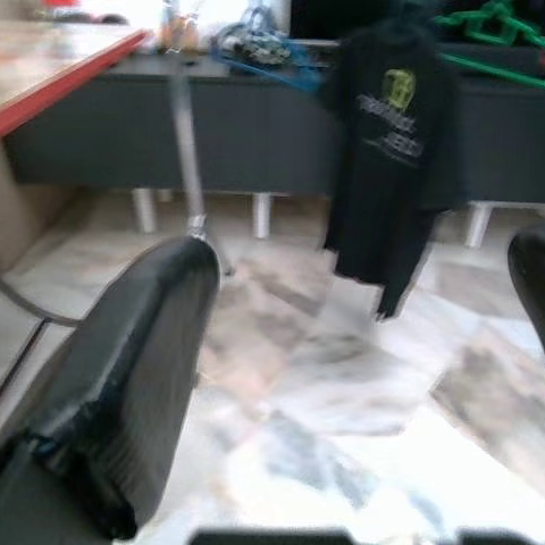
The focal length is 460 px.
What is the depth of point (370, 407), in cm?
101.9
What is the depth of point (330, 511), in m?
0.830
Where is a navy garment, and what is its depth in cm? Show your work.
Location: (392, 90)
Opposite edges: (389, 21), (397, 306)
Span in pixels = sqrt((397 - 389)^2 + (306 - 21)^2) = 285 px
Physical span ≈ 58.1 cm
Depth = focal length * physical span / span in pixels = 460 * 58.1 / 285 = 93.8 cm
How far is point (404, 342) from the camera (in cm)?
119.3
